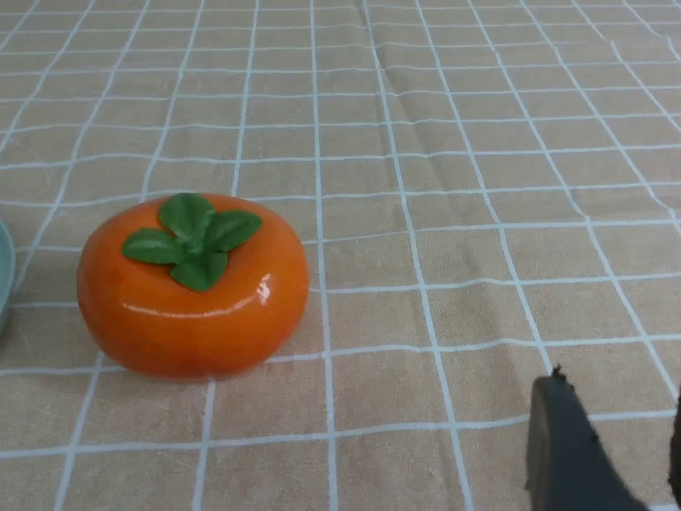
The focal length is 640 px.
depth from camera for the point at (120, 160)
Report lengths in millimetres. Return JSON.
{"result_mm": 401}

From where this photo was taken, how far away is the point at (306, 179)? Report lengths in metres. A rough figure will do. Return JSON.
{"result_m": 0.38}

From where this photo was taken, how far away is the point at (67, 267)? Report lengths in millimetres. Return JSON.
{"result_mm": 327}

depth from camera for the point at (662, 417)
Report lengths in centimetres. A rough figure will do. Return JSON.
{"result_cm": 25}

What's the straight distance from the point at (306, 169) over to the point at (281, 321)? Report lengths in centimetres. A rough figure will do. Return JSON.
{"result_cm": 16}

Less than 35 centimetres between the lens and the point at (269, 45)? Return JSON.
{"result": false}

